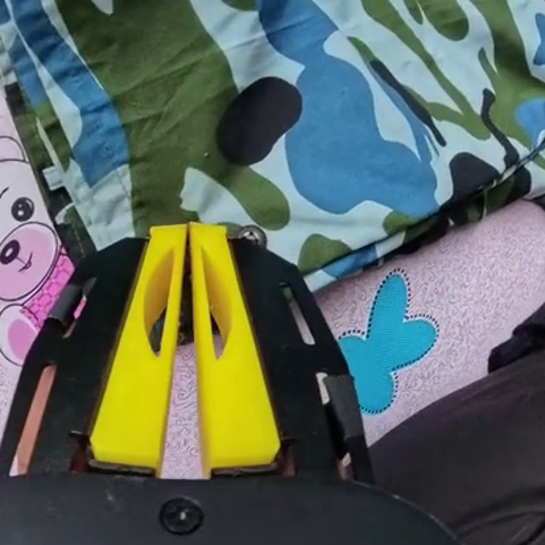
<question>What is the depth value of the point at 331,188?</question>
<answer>about 22.7 cm</answer>
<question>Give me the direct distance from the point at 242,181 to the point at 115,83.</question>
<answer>about 9.2 cm</answer>
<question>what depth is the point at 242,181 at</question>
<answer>about 21.1 cm</answer>
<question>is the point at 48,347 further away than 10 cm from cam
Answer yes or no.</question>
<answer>no</answer>
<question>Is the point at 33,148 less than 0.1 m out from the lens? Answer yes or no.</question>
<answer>no</answer>
